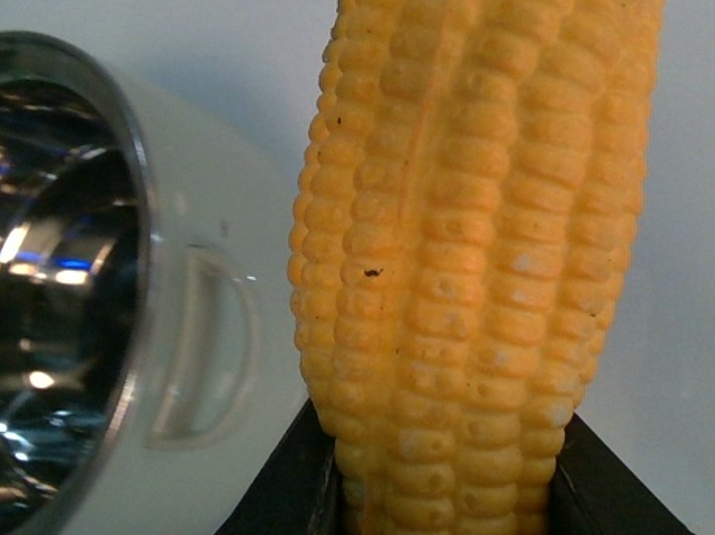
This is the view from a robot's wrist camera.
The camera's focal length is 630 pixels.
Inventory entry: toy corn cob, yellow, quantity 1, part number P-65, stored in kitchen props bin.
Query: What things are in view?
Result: An ear of corn, a pale container with a handle and a shiny inside, dark gripper jaws and a pale surface are in view.
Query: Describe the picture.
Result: A close-up shows a yellow ear of corn at dark gripper jaws, beside a pale container with a shiny metallic inside, against a pale surface.
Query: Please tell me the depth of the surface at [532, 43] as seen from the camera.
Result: 0.069 m
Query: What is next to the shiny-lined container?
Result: A yellow ear of corn is next to the container, on its right.
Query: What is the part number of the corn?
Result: The part number of the corn is P-65.
